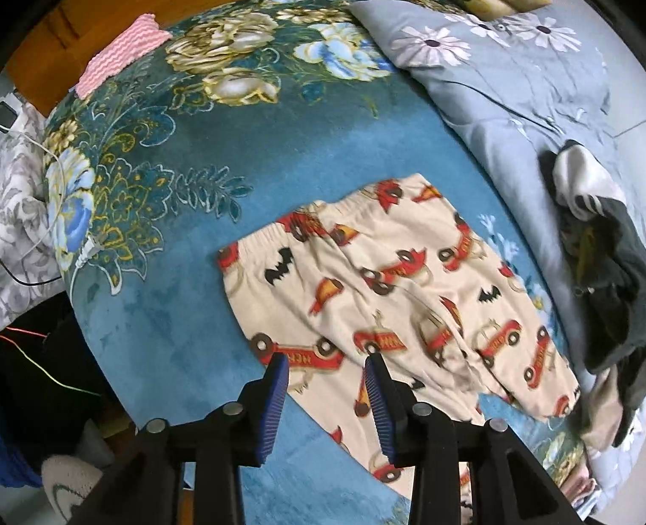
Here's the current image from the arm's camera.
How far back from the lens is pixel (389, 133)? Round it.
13 inches.
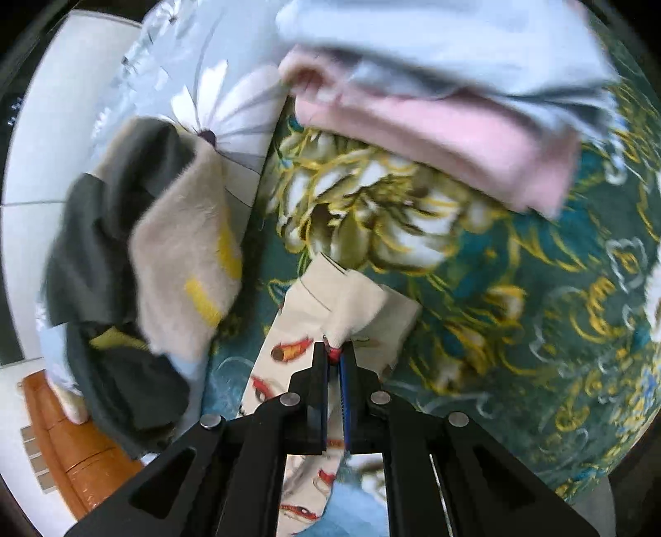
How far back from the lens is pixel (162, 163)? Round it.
6 inches.
